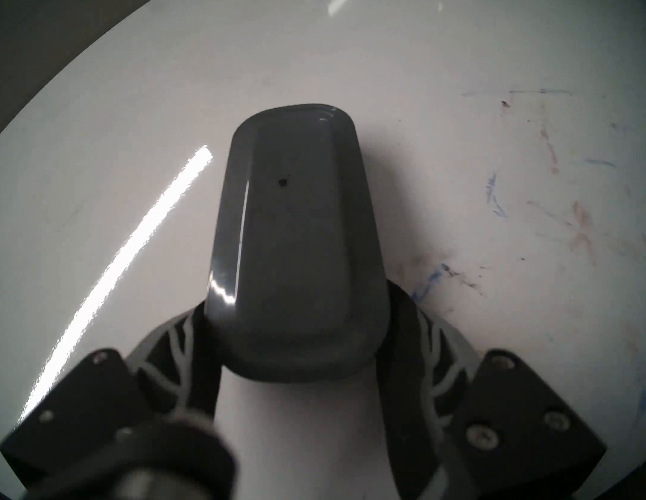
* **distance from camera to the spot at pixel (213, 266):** 3.8 inches
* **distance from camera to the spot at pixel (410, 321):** 3.7 inches
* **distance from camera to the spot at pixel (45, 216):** 6.5 inches
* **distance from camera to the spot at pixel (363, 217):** 4.1 inches
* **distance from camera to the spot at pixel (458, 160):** 5.5 inches
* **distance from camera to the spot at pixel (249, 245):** 3.8 inches
